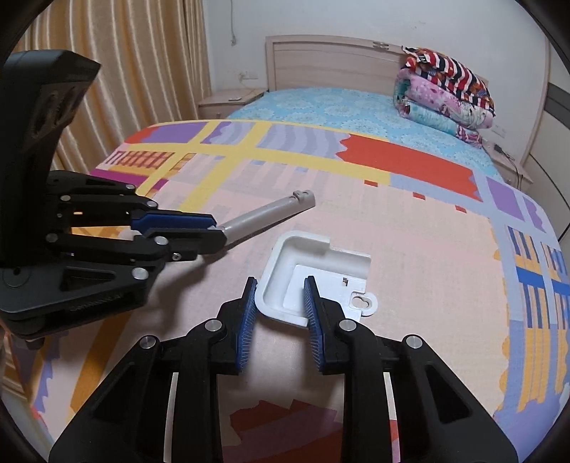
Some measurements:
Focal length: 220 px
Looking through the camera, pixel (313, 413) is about 8.6 cm away.
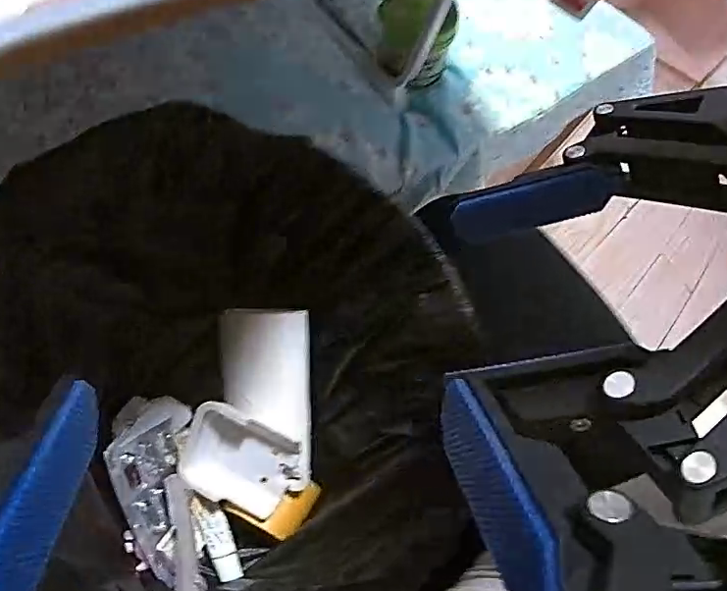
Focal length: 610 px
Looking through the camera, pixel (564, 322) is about 41.8 cm away.
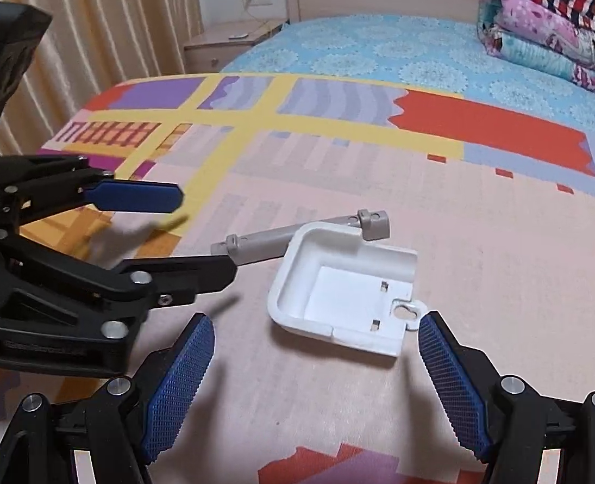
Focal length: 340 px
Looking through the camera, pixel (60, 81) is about 102.5 cm away.
